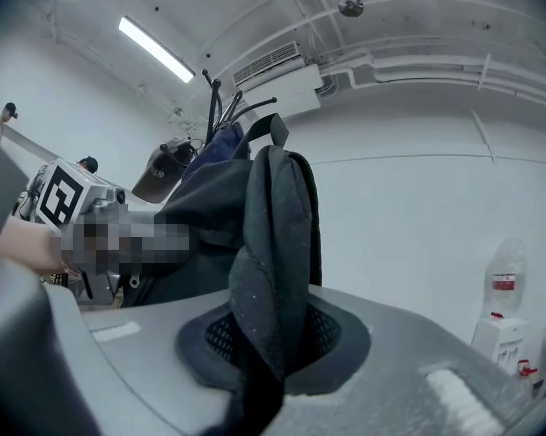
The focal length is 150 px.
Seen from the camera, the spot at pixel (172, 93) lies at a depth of 1.76 meters.
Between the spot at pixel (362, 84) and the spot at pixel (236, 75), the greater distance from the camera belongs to the spot at pixel (236, 75).
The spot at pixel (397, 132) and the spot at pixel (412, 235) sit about 0.97 meters from each other.
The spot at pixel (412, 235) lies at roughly 0.85 meters from the camera.
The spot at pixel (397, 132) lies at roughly 1.05 meters from the camera.
